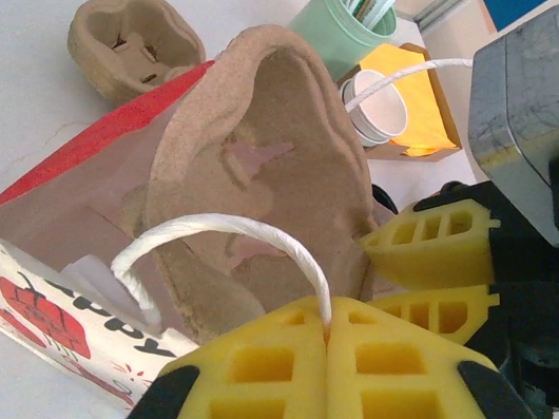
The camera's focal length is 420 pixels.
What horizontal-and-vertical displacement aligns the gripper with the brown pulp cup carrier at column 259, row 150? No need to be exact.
3 centimetres to the left and 0 centimetres up to line up with the brown pulp cup carrier at column 259, row 150.
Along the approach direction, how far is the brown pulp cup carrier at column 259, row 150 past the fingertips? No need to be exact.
Approximately 9 centimetres.
